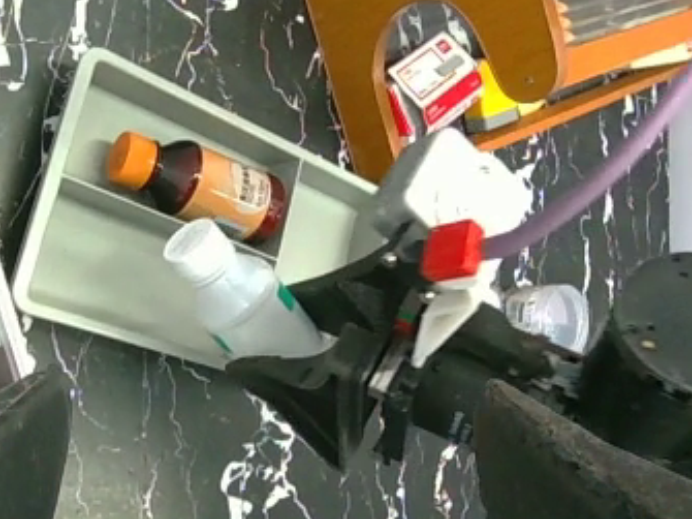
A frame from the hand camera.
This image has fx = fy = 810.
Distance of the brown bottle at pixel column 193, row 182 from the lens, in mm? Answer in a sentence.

The z-distance from the camera to the brown bottle at pixel column 193, row 182 is 441 mm.

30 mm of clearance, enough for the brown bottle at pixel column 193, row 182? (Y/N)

N

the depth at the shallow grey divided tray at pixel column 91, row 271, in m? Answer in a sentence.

The distance between the lens and the shallow grey divided tray at pixel column 91, row 271 is 0.450 m.

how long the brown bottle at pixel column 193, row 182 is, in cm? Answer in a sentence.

The estimate for the length of the brown bottle at pixel column 193, row 182 is 10.6 cm.

